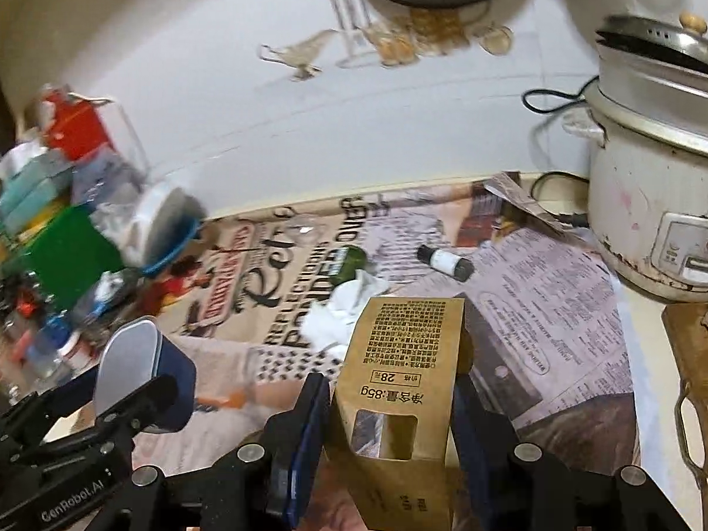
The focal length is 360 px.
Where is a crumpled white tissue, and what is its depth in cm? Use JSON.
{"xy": [336, 307], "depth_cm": 41.0}
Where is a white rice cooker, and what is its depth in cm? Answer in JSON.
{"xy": [682, 201], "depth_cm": 23.1}
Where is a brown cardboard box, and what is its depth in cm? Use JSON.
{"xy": [407, 330], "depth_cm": 12.8}
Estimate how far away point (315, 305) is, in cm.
42.8
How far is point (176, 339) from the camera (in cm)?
49.1
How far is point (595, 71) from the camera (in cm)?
35.7
